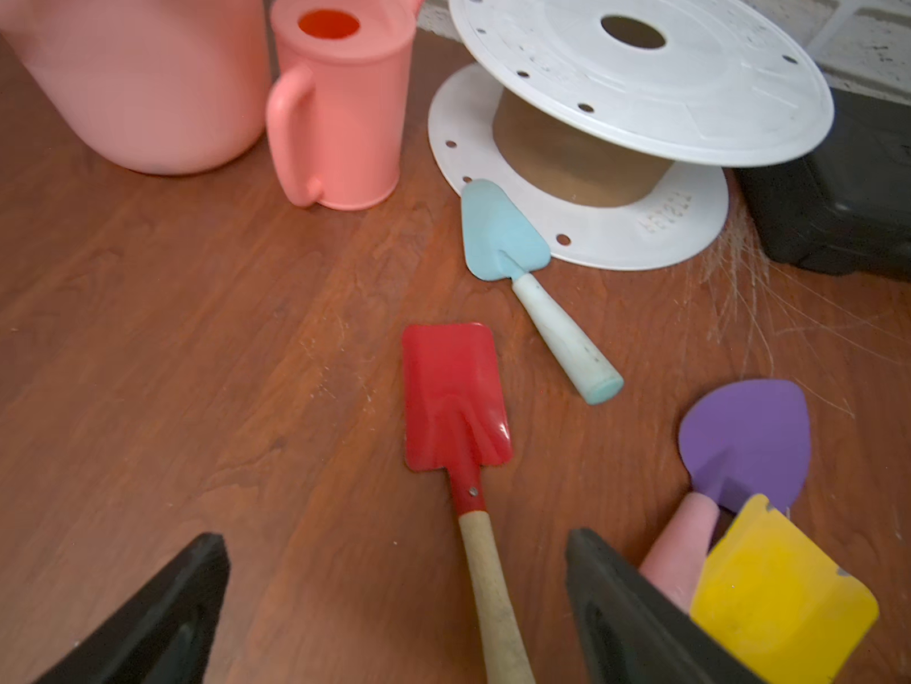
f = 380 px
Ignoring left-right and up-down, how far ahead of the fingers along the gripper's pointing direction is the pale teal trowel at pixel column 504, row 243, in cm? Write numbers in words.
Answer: Twenty-five centimetres
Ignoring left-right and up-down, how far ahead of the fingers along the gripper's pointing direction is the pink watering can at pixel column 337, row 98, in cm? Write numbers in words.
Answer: Twenty-two centimetres
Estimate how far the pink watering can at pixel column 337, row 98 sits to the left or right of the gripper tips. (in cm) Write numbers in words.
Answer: Left four centimetres
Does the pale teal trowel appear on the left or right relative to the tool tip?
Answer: Right
